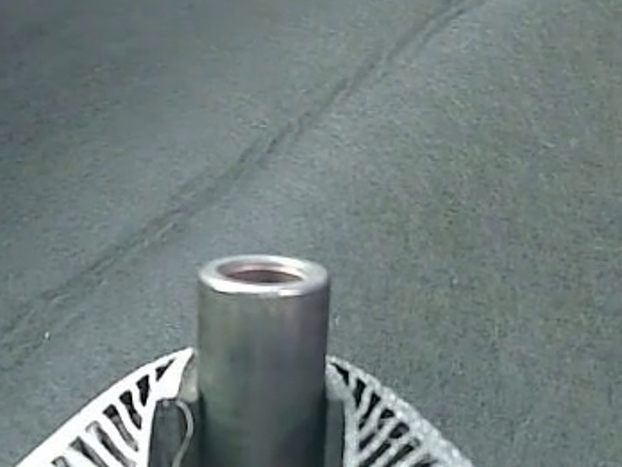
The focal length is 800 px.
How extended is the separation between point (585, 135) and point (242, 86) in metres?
0.15

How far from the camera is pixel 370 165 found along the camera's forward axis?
33.1 centimetres

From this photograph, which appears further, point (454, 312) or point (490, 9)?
point (490, 9)

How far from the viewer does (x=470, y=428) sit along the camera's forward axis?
24.4 cm

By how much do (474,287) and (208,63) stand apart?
17.6 centimetres

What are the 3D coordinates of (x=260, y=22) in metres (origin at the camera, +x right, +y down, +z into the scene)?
(-0.026, -0.106, 0.410)

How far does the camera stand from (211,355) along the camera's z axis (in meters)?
0.12

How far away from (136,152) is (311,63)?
0.10m

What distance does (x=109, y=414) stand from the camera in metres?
0.12

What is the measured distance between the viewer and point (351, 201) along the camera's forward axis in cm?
31.6

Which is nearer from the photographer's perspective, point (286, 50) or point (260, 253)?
point (260, 253)

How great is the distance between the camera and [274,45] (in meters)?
0.40

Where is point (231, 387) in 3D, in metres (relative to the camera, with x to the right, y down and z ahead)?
(-0.012, 0.023, 0.117)

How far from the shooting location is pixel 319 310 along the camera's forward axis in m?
0.12

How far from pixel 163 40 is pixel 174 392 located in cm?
30.5

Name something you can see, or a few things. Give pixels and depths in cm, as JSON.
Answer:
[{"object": "dark sleeve", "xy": [265, 371], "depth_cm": 11.6}]

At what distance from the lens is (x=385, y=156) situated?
33.5 centimetres
